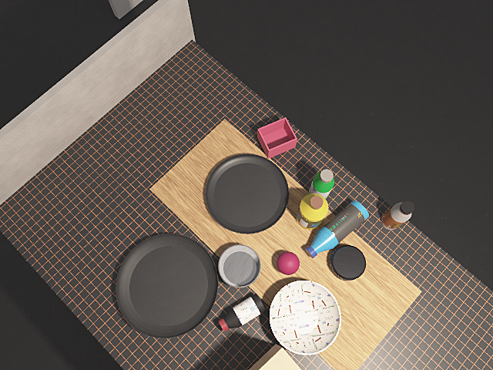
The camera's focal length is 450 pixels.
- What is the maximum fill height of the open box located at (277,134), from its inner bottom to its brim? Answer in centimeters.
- approx. 5.2 centimeters
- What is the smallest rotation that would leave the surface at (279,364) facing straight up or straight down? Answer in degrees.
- approx. 0°
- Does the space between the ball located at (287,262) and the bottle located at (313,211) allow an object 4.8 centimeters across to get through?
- yes
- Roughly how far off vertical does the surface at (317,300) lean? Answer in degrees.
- approx. 42°
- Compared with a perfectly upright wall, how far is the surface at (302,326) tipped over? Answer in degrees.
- approx. 90°
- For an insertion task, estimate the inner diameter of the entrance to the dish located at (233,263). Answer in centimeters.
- approx. 9.9 centimeters
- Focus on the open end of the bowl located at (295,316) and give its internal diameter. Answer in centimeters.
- approx. 15.8 centimeters
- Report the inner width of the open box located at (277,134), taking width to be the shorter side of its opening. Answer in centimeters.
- approx. 6.2 centimeters
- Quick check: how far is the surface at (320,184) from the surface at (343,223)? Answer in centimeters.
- approx. 11.7 centimeters
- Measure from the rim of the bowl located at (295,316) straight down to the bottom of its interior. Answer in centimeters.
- approx. 5.8 centimeters
